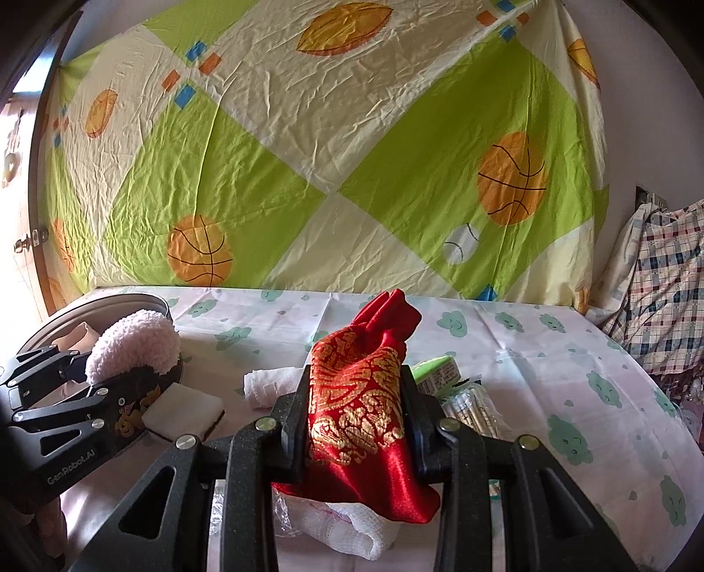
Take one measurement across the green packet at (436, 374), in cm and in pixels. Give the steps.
Real size ≈ 2.5 cm
Endpoints: (429, 359), (442, 388)
Size in pixels = √((442 − 429)² + (388 − 359)²) = 32 px
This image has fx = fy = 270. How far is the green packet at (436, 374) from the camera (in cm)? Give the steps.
Depth = focal length × real size ÷ size in pixels = 270 × 2.5 ÷ 32 = 21.1 cm
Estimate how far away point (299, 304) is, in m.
0.423
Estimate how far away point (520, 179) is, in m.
0.349
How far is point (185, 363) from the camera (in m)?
0.270
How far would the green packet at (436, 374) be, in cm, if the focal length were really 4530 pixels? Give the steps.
Depth = focal length × real size ÷ size in pixels = 4530 × 2.5 ÷ 32 = 353.9 cm
